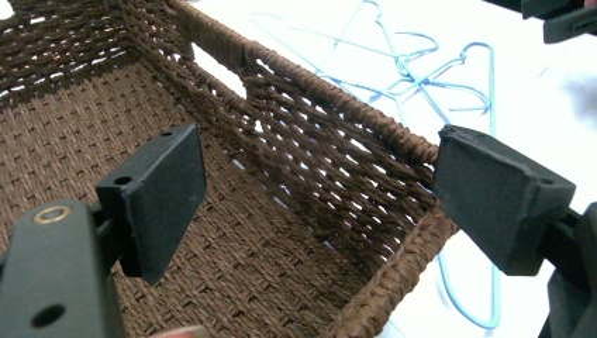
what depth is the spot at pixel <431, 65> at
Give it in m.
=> 0.390 metres
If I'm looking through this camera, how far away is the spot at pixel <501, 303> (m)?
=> 0.204 metres
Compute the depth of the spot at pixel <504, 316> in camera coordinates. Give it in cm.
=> 19.9 centimetres
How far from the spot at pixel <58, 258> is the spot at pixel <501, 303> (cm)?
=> 24.5 centimetres
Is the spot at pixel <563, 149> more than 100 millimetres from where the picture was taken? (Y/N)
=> Y
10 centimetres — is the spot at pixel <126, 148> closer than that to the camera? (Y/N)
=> N
